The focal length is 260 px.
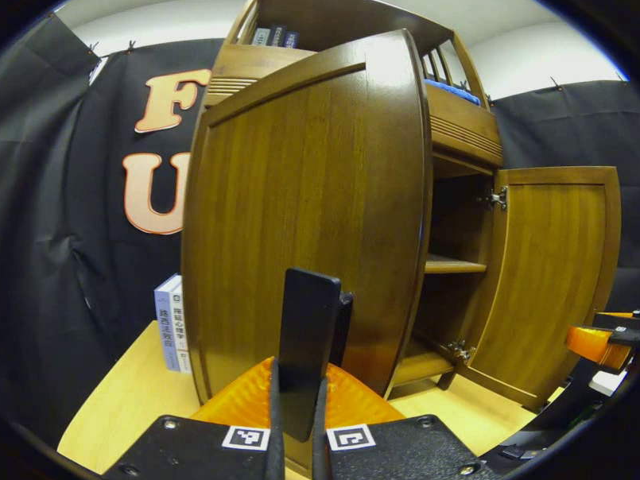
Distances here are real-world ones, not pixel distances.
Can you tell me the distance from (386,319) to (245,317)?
5.98 inches

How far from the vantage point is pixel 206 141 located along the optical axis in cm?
28.2

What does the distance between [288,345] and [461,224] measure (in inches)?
21.72

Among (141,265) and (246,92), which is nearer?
(246,92)

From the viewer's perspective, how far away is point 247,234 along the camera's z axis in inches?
8.82

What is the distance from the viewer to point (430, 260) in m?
0.50

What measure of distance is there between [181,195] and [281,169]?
718 millimetres

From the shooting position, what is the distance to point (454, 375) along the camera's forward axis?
47.9 cm

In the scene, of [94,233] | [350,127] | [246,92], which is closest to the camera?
[350,127]

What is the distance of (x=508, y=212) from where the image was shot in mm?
393

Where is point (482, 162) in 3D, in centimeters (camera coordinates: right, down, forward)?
(32.5, -17.0, 40.6)

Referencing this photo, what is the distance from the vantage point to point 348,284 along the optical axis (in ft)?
0.49

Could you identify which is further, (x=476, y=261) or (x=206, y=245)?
(x=476, y=261)

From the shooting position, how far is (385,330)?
0.13 metres

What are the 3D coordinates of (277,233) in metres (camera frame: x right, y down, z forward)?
(-0.034, -0.006, 0.199)

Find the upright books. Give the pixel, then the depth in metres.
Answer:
(171, 322), 0.488 metres

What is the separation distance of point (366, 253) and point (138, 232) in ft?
2.96

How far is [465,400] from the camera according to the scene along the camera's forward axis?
1.406 feet
